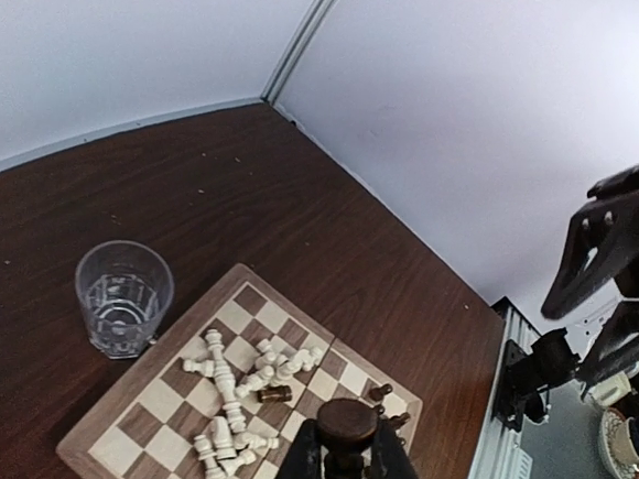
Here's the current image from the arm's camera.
Input: Which has the larger distance to the camera, pixel (x=230, y=320) or pixel (x=569, y=143)?
Output: pixel (x=569, y=143)
Input: depth of pixel (x=107, y=311)
(in centimeters)
Output: 32.7 cm
Input: From the camera, how far is pixel (x=99, y=182) in centimeters?
Output: 42.6 cm
Input: Which one is less deep in the scene, pixel (x=111, y=314) or pixel (x=591, y=403)?
Output: pixel (x=111, y=314)
